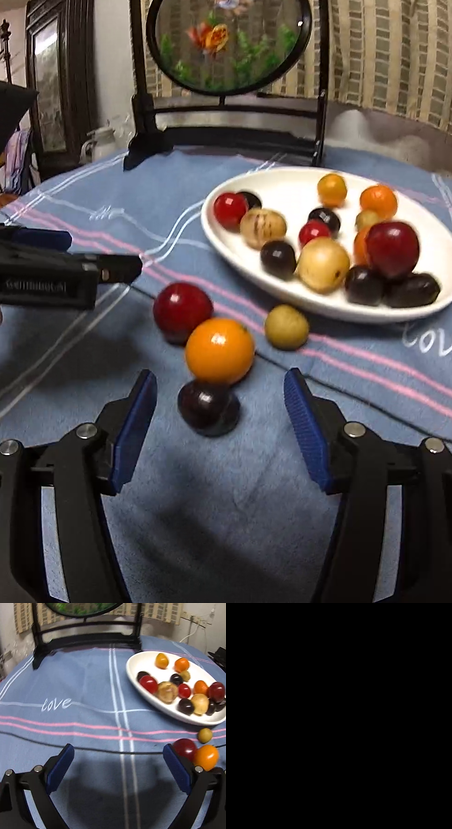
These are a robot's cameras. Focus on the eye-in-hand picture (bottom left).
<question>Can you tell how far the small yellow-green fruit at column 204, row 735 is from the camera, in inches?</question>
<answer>5.6 in</answer>
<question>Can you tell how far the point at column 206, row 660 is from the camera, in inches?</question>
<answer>13.6 in</answer>
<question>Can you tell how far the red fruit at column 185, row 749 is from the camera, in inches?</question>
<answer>4.5 in</answer>
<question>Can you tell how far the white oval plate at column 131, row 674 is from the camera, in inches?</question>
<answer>7.8 in</answer>
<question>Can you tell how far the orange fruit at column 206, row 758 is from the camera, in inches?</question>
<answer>4.2 in</answer>
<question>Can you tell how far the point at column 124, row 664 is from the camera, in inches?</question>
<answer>11.2 in</answer>
